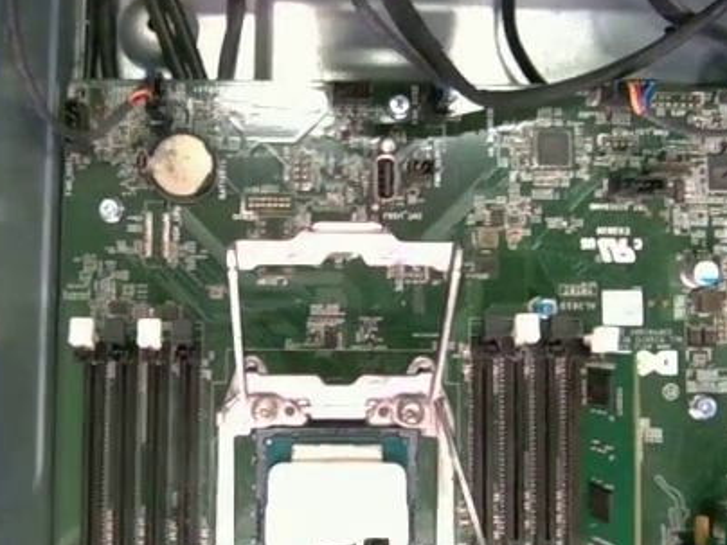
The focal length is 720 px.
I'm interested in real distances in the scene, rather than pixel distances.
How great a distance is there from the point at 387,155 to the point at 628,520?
12.8cm

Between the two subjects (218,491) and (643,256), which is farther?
(643,256)

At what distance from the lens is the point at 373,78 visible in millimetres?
254

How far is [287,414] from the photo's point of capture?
225 millimetres

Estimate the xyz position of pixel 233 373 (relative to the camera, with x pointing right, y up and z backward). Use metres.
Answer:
(-0.042, -0.032, -0.227)

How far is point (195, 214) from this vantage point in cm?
23.2

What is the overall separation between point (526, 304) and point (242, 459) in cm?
10.5

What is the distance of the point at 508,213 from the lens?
241mm

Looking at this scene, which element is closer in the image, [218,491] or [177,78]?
[218,491]

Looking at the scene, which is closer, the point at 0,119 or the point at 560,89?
the point at 0,119

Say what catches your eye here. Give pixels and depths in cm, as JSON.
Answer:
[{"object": "cpu cover", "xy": [344, 241], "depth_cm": 23.5}, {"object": "thin locking lever", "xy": [475, 524], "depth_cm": 22.8}]

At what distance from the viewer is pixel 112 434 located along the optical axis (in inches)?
8.70

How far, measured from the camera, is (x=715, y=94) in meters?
0.25

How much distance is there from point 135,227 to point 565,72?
159 millimetres

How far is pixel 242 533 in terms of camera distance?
0.22 metres

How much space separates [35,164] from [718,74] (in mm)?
236

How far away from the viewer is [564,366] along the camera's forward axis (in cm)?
23.3

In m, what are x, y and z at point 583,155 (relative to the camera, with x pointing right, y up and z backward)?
(0.073, 0.039, -0.244)
